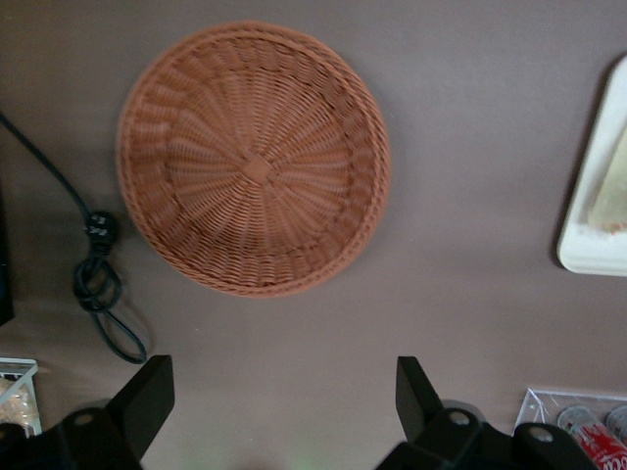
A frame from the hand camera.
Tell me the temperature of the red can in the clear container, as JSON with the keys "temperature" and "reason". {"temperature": null, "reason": "The can's temperature can't be told from a photo."}
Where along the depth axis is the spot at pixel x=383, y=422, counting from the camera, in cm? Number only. 59.2
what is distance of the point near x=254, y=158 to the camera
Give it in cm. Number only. 44.6
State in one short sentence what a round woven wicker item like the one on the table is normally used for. It is normally used for holding or serving things such as bread or fruit.
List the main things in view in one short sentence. A round woven basket, a knotted black cable, a white tray with a pale item on it, a clear container holding cans, a small container at the lower left, and two black gripper fingers are in view.
